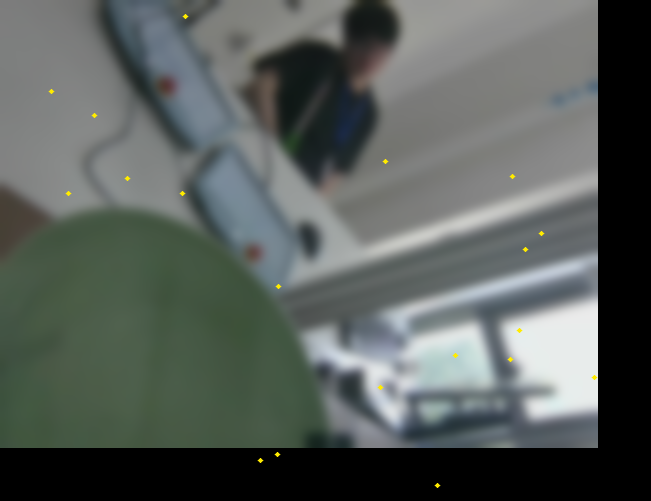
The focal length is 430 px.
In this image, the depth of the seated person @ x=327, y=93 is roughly 1528 mm.
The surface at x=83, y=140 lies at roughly 621 mm from the camera.
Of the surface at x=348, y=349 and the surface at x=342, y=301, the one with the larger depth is the surface at x=348, y=349.
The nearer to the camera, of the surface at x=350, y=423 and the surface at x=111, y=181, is the surface at x=111, y=181.
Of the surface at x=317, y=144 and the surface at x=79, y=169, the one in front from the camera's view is the surface at x=79, y=169.
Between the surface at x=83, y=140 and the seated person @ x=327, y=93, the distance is 1052 mm.
